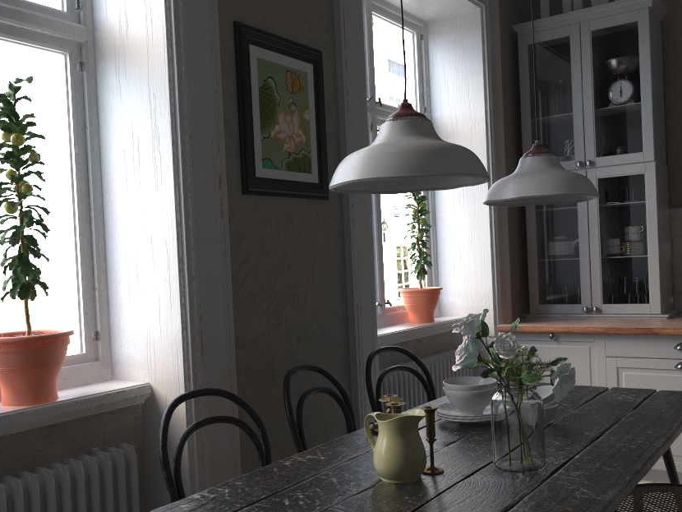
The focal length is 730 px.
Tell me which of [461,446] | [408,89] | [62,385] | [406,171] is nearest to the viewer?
[406,171]

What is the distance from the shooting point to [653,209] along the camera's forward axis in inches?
169

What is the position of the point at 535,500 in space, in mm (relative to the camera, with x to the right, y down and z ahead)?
(437, 548, 1619)

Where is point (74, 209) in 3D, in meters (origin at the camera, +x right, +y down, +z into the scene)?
(-0.93, -0.16, 2.54)

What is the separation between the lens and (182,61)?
2.38 m

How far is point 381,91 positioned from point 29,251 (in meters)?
9.34

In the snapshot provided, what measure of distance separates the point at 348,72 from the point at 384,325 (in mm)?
1508

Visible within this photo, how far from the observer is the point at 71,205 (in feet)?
8.33

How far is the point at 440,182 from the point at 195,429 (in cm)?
99

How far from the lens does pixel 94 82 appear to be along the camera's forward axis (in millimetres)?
2566

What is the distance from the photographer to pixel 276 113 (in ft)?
9.15

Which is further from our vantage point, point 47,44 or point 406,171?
point 47,44

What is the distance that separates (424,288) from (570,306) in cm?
109

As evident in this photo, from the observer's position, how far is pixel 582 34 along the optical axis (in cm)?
451

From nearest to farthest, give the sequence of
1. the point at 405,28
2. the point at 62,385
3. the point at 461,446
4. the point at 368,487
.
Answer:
the point at 368,487 < the point at 461,446 < the point at 62,385 < the point at 405,28

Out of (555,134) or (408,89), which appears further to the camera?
(408,89)

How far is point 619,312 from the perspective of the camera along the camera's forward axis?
174 inches

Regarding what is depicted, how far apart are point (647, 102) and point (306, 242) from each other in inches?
99.5

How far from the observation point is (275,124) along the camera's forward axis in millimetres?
2781

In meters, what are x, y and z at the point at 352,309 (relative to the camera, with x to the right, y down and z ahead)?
(0.05, 0.23, 3.12)

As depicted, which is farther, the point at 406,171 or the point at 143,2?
the point at 143,2

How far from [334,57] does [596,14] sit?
2.15m

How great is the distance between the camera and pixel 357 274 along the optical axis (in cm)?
316
